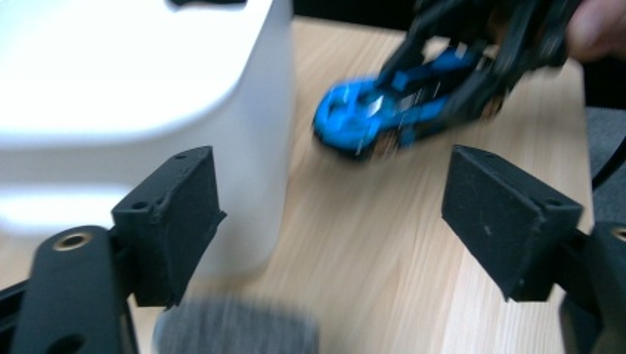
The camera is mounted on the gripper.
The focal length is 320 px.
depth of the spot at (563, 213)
Approximately 6.7 cm.
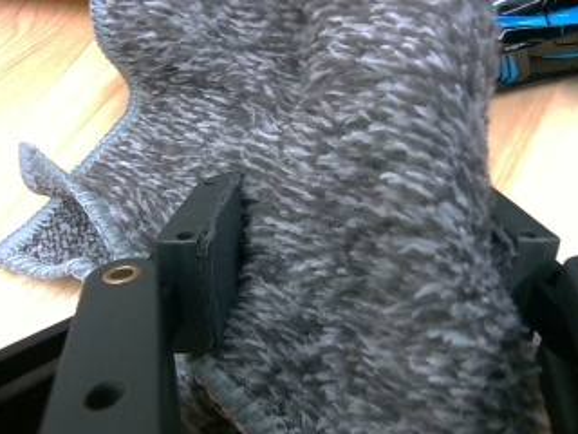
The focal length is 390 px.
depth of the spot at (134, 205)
Approximately 10.3 cm.
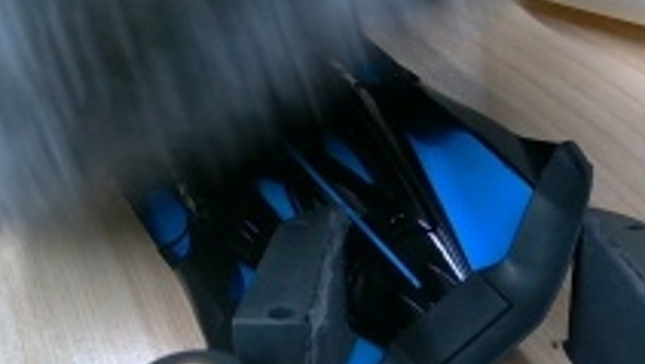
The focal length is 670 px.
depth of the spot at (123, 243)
Approximately 17.0 cm.
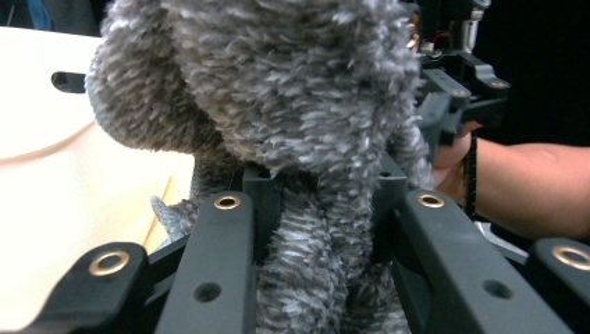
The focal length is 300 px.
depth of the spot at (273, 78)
Approximately 7.4 cm.
